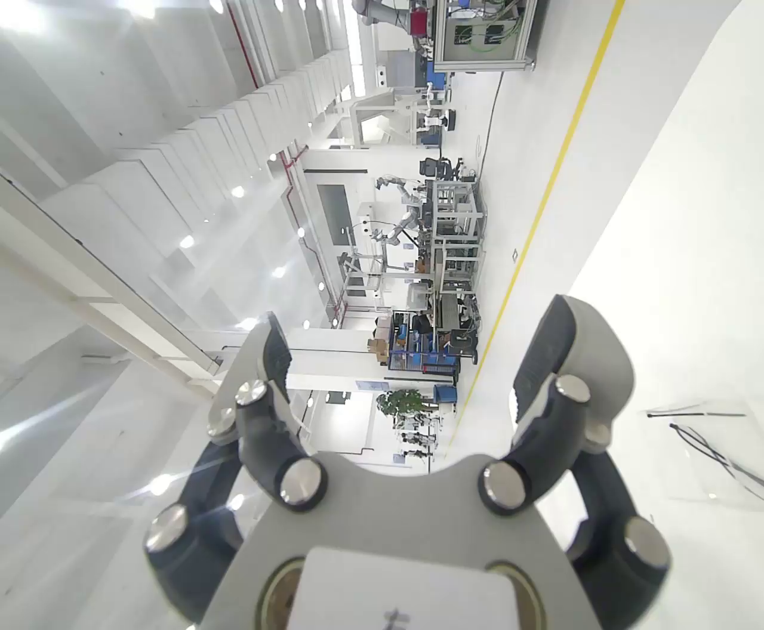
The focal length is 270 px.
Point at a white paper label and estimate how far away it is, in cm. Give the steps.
Location: (346, 589)
Edges: (298, 588), (513, 588)
Size in pixels = 513 - 298 = 215 px
Real size: about 4.1 cm
Depth = focal length * real size / size in pixels = 270 * 4.1 / 215 = 5.1 cm
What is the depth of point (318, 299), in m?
7.425
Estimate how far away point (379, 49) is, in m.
6.545
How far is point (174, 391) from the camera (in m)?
4.578
